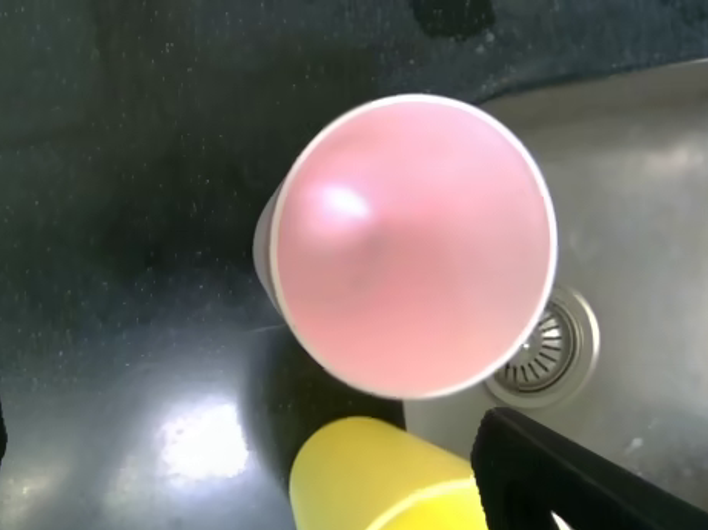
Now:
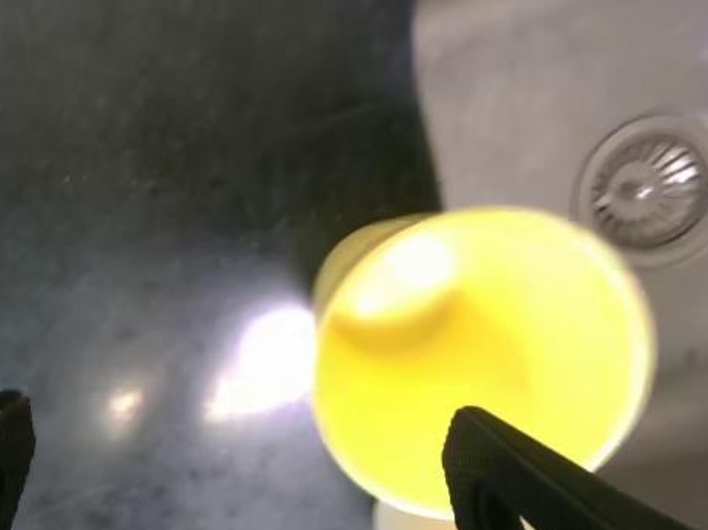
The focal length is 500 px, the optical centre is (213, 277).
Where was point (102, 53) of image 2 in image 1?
[109, 241]
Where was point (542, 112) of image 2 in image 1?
hidden
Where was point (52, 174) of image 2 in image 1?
[45, 348]
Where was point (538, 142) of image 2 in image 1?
hidden
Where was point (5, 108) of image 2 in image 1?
[4, 281]
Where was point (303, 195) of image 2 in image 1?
[282, 386]
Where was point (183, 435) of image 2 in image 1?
out of view
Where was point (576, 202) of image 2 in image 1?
hidden
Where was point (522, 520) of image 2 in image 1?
on the gripper
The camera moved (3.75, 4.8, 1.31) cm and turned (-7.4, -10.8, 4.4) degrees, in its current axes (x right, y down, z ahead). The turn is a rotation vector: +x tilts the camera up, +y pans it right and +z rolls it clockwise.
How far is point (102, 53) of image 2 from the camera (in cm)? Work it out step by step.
In image 1: (109, 241)
Lens distortion: small
Corrected for the turn = (109, 241) rotated by (7.4, 10.8, -4.4) degrees = (199, 181)
Parallax in y = 181 - 53 = 128 px
Pixels from centre = 181 - 277 = -96 px
Depth = (focal length × move down - pixels from centre × move ahead) / parallax = (500 × 4.8 - (-96) × 1.31) / 128 = (2400 - (-125.76)) / 128 = 2525.76 / 128 = 19.7 cm
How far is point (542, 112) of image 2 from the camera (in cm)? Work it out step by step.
In image 1: hidden, so can't triangulate
Estimated depth ≈ 18.7 cm
